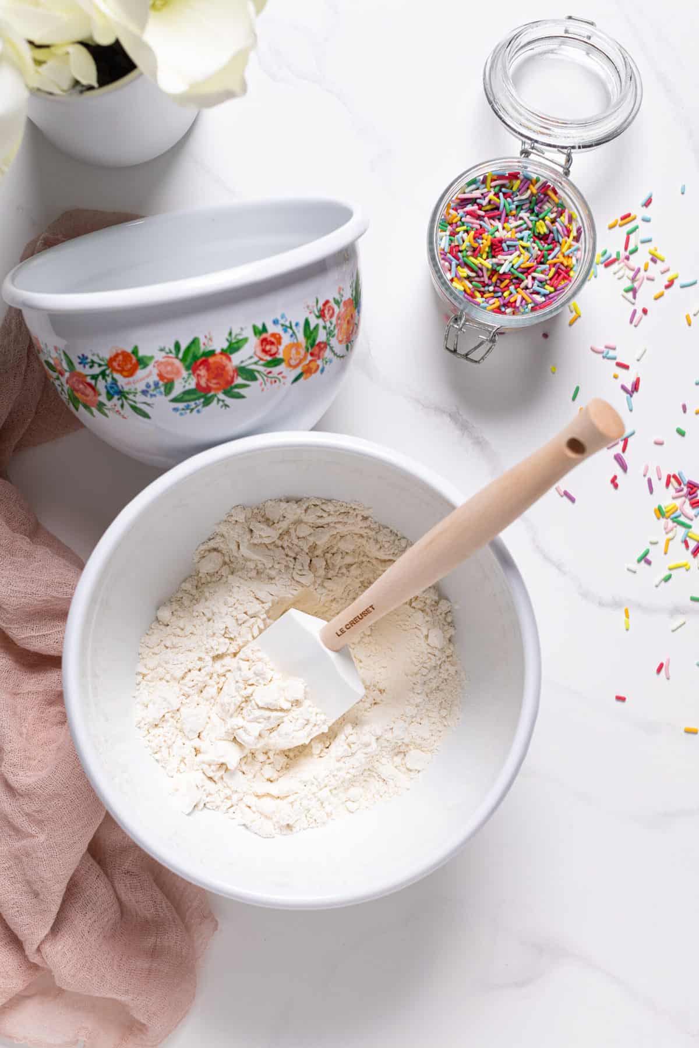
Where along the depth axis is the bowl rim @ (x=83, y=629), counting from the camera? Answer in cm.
61.1

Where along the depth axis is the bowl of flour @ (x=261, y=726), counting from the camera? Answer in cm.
65.3

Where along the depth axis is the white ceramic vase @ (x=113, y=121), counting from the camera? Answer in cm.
62.2

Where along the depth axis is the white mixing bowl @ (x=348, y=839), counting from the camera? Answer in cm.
65.6

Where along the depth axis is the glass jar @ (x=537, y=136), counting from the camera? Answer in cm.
71.6

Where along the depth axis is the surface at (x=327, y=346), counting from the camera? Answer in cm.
62.6

